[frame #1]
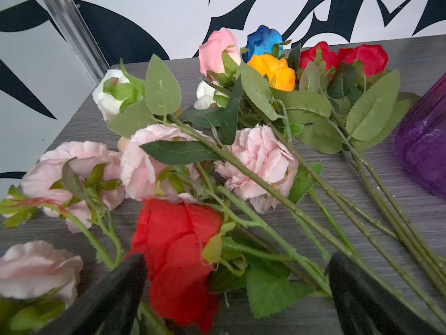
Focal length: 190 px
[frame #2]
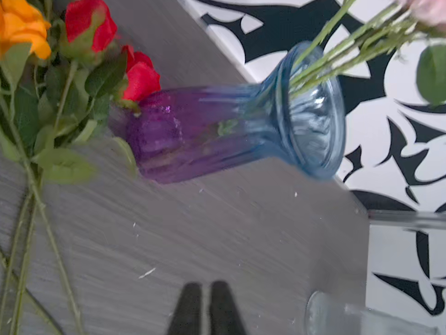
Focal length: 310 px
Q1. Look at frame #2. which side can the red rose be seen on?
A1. left

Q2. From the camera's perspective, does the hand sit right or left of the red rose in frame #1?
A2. left

